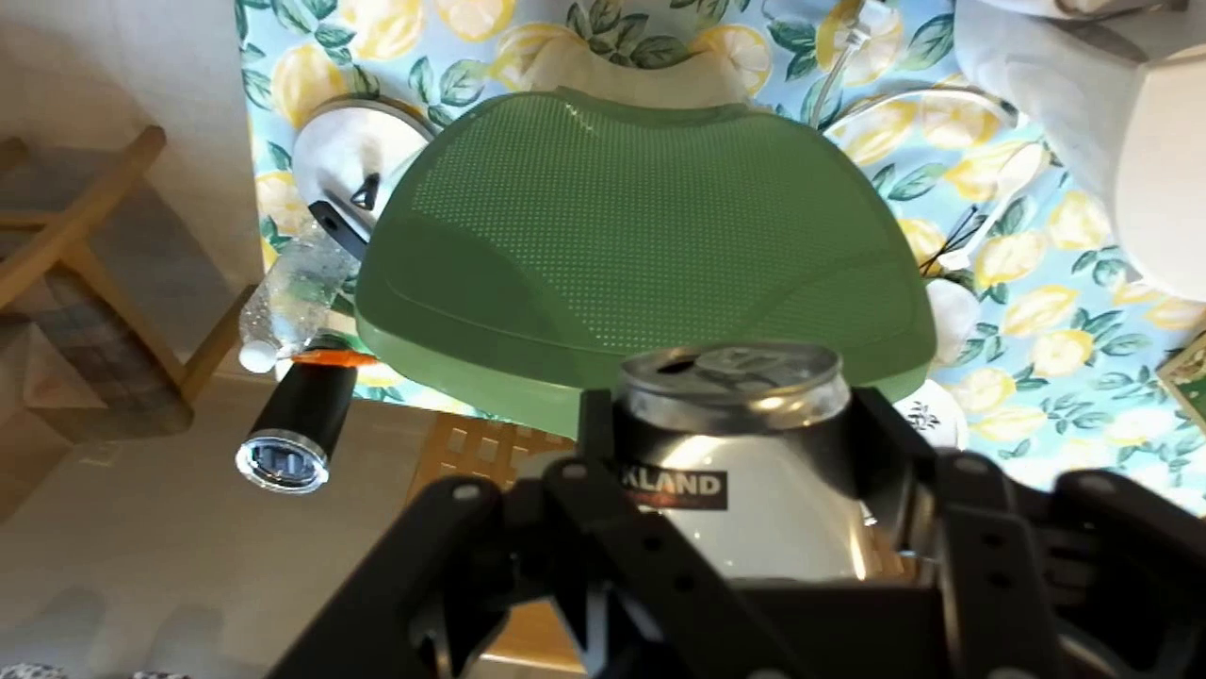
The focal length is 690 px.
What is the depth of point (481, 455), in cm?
111.1
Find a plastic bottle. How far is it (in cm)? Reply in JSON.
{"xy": [286, 307], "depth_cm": 65.0}
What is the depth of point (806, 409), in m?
0.140
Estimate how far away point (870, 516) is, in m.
0.150
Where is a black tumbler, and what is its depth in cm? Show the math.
Position in the image: (283, 458)
Opposite edges: (274, 491), (311, 364)
Span in pixels = sqrt((311 - 274)^2 + (491 - 364)^2) = 132 px
Physical span: about 14.6 cm
Distance = focal length * physical span / span in pixels = 690 * 14.6 / 132 = 76.3 cm
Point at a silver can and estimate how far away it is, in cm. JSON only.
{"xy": [730, 422], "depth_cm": 13.7}
